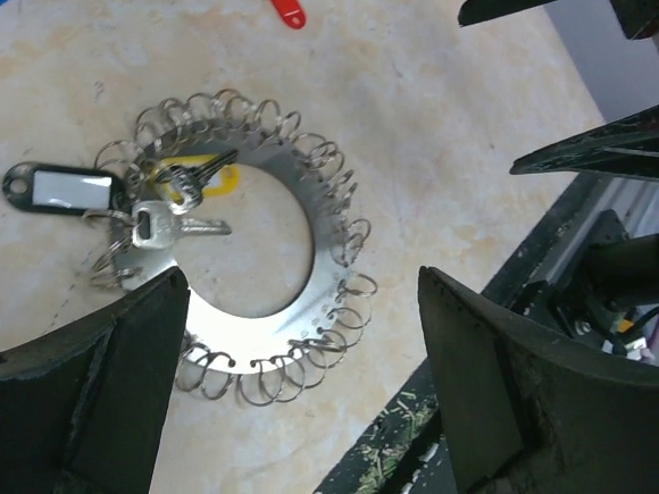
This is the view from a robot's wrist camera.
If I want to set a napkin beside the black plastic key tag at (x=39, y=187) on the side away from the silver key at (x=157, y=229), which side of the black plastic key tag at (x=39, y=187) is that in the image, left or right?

left

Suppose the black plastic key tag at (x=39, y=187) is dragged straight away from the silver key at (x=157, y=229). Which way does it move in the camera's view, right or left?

left

